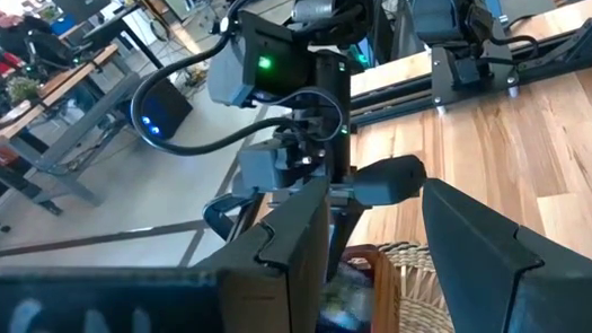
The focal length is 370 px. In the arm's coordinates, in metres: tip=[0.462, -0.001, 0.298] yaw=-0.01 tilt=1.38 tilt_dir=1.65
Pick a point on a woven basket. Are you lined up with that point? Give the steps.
Woven basket: pixel (423, 308)
Where the gripper would land if it went straight down: below the image
Error right in the image ≈ -0.056 m
Error up in the image ≈ 0.134 m
Image right, in the arm's axes = (cos(yaw), sin(yaw)) = (cos(-0.01), sin(-0.01)) = (1.000, -0.010)
Image up, in the arm's axes = (-sin(yaw), cos(yaw)) = (0.010, 1.000)
Move = error right · image right + error up · image up = -0.056 · (1.000, -0.010) + 0.134 · (0.010, 1.000) = (-0.055, 0.135) m
New position = tip + move = (0.462, -0.001) + (-0.055, 0.135) = (0.407, 0.134) m
Length of the move = √((-0.055)² + 0.135²) = 0.146 m
Lined up (within 0.02 m)? 0.146 ≥ 0.02, so no
